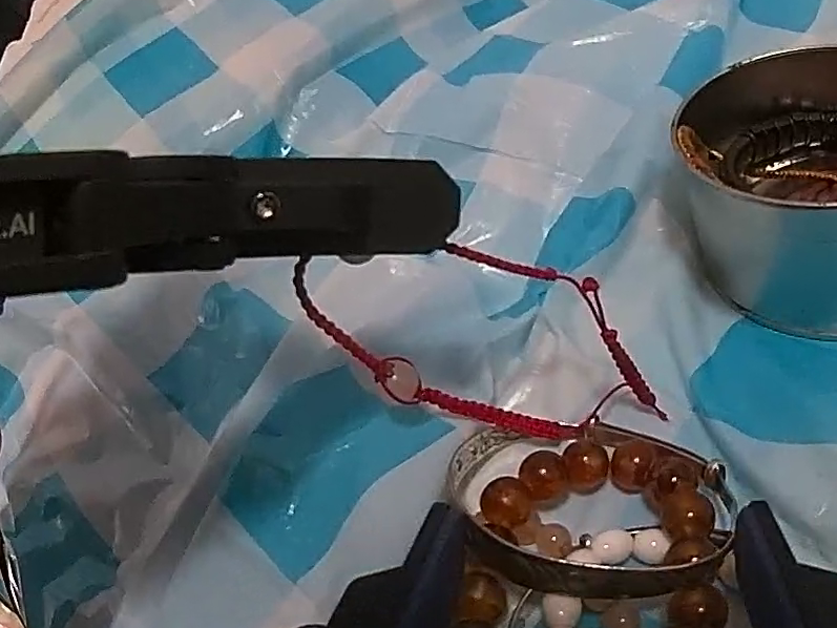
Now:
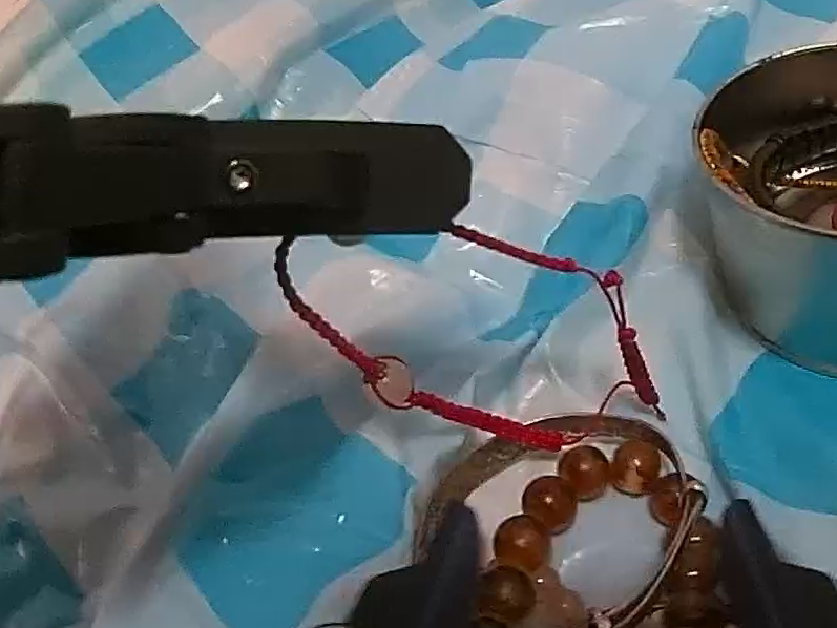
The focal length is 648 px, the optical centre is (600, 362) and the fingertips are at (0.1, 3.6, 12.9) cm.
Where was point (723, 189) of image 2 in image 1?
[697, 174]
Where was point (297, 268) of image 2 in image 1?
[314, 276]
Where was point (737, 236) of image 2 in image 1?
[712, 216]
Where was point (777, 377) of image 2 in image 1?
[751, 338]
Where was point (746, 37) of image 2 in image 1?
[722, 47]
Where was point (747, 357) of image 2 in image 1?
[724, 323]
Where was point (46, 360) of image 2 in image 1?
[83, 350]
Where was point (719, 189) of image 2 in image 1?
[694, 174]
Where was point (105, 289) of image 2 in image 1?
[141, 285]
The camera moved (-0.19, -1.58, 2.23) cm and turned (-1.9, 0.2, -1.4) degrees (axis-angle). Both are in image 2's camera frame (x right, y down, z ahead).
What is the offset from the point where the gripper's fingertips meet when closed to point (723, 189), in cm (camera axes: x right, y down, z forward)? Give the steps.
Same point in image 1: (697, 174)
Lens distortion: small
Without the rotation = (697, 174) rotated by (1.9, -0.2, 1.4) degrees = (701, 153)
Shift in y = 153 − 189 = -36 px
Pixels from centre = 153 − 362 = -209 px
Depth = (focal length × move down − pixels from centre × move ahead) ÷ shift = (648 × (-1.58) − (-209) × 2.23) ÷ (-36) = (-1023.84 − (-466.07)) ÷ (-36) = -557.77 ÷ (-36) = 15.5 cm
Right of the camera ≈ 3.0 cm
Down from the camera ≈ -4.3 cm
From the fingertips = (right, down, depth) − fingertips = (3.0, -4.3, 15.5) − (0.1, 3.6, 12.9) = (2.9, -7.9, 2.6) cm
Between the fingers? no
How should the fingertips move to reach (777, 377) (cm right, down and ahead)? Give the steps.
Same point in image 1: (751, 338)
Lens distortion: small
Without the rotation = (751, 338) rotated by (1.9, -0.2, 1.4) degrees = (750, 320)
Shift in y = 320 − 377 = -57 px
Pixels from centre = 320 − 362 = -42 px
Depth = (focal length × move down − pixels from centre × move ahead) ÷ shift = (648 × (-1.58) − (-42) × 2.23) ÷ (-57) = (-1023.84 − (-93.66)) ÷ (-57) = -930.18 ÷ (-57) = 16.3 cm
Right of the camera = (x − centre x) × depth ÷ focal length = (777 − 600) × 16.3 ÷ 648 = 4.5 cm
Down from the camera = (y − centre y) × depth ÷ focal length = (377 − 362) × 16.3 ÷ 648 = 0.4 cm
From the fingertips = (right, down, depth) − fingertips = (4.5, 0.4, 16.3) − (0.1, 3.6, 12.9) = (4.4, -3.2, 3.4) cm
Between the fingers? no
